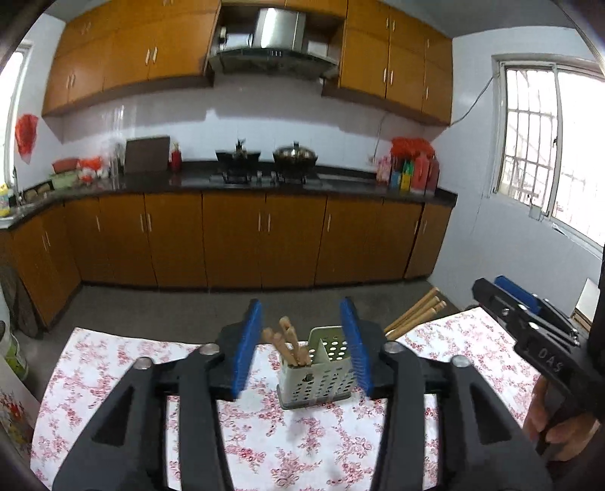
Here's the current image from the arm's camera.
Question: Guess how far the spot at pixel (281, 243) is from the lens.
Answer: From the lens, the spot at pixel (281, 243) is about 149.1 centimeters away.

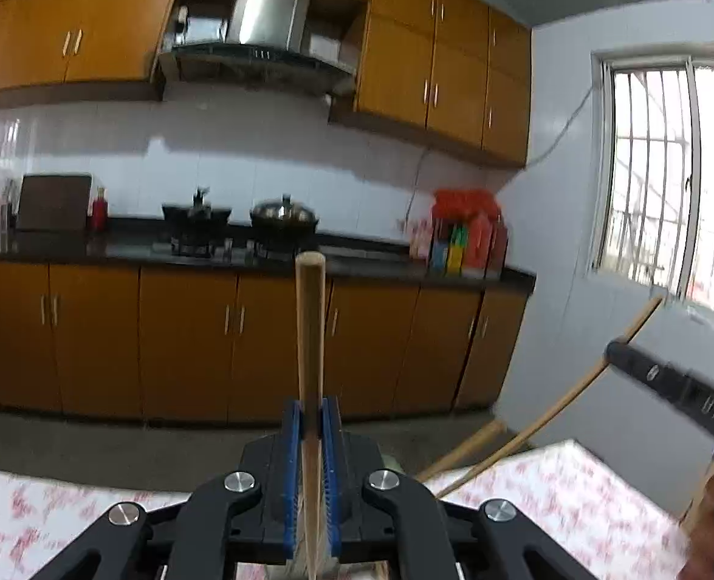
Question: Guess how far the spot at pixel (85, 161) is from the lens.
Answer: From the lens, the spot at pixel (85, 161) is about 143.8 centimeters away.

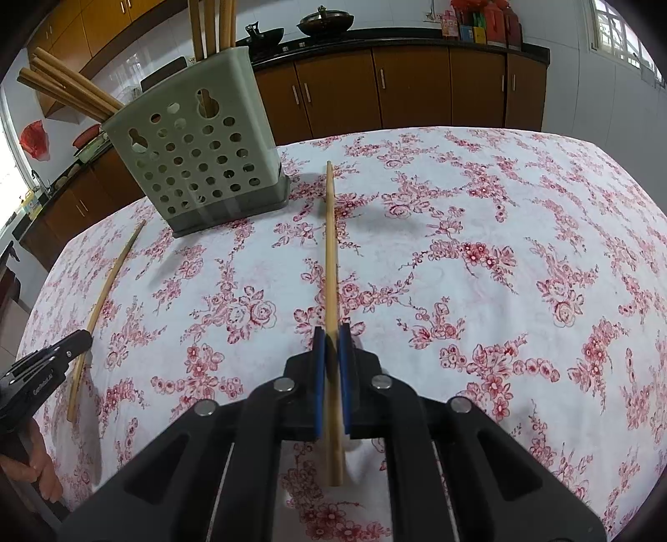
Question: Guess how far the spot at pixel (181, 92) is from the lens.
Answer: From the lens, the spot at pixel (181, 92) is about 12.2 centimeters away.

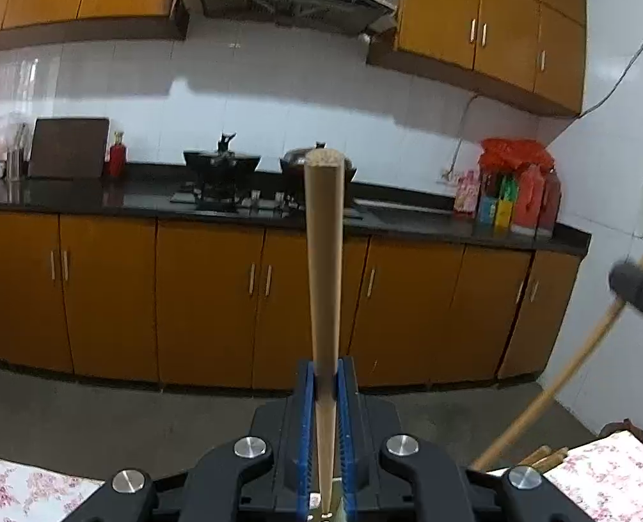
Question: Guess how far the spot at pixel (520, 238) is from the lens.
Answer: From the lens, the spot at pixel (520, 238) is about 165.4 centimeters away.

